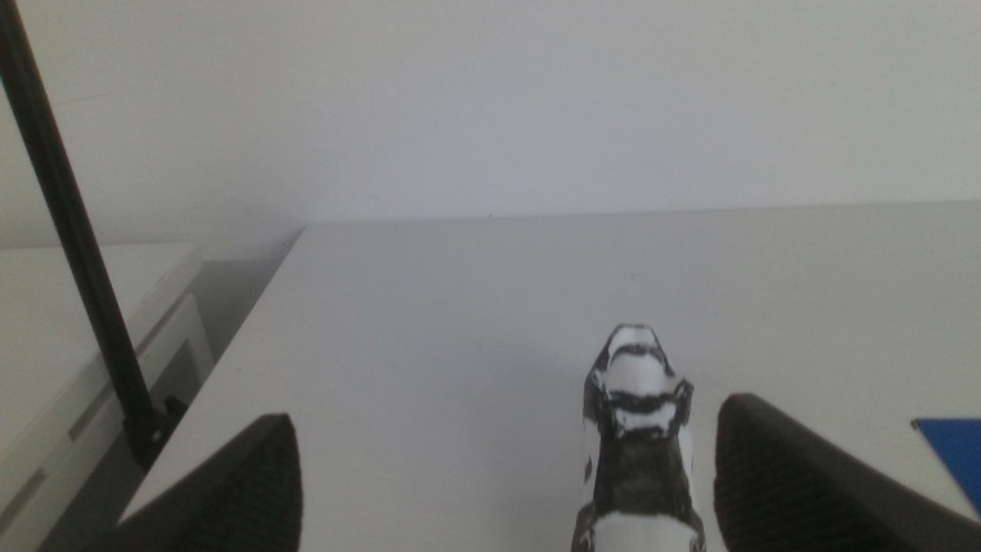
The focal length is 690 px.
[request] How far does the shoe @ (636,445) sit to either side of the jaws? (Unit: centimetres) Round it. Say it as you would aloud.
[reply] Six centimetres to the right.
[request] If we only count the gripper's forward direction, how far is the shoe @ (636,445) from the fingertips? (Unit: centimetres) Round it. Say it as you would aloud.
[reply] Fourteen centimetres.
